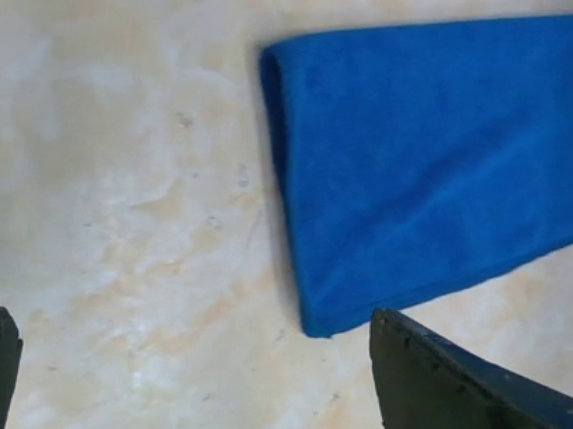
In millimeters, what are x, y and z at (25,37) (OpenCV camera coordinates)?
(-95, -65, 213)

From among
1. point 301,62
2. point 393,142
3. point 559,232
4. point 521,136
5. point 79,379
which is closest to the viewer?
point 79,379

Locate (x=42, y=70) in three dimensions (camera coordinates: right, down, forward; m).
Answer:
(-0.091, -0.054, 0.218)

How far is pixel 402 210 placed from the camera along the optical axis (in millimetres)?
333

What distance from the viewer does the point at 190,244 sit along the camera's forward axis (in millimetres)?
261

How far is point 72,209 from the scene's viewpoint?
0.227 meters

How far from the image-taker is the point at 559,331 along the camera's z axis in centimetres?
44.6

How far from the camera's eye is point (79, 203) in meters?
0.229

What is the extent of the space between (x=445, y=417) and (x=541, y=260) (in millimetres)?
342

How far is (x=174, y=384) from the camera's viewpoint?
26.1 cm

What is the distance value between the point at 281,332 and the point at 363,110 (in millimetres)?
117

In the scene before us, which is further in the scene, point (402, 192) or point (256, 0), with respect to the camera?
point (402, 192)

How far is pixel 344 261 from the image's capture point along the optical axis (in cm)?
31.1

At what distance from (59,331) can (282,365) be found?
0.116m

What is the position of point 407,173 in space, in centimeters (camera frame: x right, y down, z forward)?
(6.2, -2.1, 33.3)

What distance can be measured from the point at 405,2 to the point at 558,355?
27.0cm

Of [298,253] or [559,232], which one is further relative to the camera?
[559,232]

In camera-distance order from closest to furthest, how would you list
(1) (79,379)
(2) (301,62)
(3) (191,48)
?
1. (1) (79,379)
2. (3) (191,48)
3. (2) (301,62)

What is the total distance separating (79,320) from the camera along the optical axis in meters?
0.232

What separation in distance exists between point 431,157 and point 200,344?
164 mm

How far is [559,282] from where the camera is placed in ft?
1.442

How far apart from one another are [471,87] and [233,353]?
0.202m

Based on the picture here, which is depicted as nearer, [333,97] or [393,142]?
[333,97]
